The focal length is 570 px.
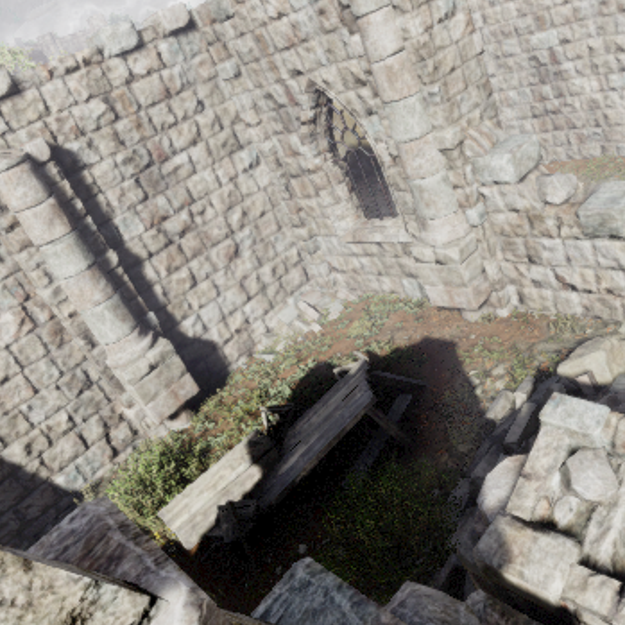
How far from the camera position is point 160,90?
35.4ft

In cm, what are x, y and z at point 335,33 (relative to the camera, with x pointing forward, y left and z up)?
(904, -40, 447)

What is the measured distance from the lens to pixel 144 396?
10.6 m

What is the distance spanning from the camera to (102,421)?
434 inches

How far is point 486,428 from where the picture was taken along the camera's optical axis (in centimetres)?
779

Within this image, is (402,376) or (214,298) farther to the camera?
(214,298)

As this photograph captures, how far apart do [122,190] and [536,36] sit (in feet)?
33.6

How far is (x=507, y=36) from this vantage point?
45.5ft

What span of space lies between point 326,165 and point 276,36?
101 inches

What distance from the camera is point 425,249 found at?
9492 millimetres

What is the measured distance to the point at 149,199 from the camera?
35.9 feet

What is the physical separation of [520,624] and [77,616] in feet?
9.62

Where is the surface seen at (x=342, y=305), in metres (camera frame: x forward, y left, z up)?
(12.88, -0.74, 0.19)

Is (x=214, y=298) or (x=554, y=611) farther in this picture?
(x=214, y=298)

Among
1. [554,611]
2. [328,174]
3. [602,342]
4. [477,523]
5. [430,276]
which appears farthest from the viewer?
[328,174]

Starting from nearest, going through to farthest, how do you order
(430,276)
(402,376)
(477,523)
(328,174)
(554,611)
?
(554,611) → (477,523) → (402,376) → (430,276) → (328,174)

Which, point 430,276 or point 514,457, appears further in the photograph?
point 430,276

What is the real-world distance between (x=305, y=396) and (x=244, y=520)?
307 centimetres

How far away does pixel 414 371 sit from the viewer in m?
9.69

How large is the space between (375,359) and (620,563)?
7.09 metres

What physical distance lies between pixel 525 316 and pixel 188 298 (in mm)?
6477

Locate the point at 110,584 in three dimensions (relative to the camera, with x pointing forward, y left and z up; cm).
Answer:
(133, 44, -60)

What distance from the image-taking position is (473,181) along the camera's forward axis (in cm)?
881
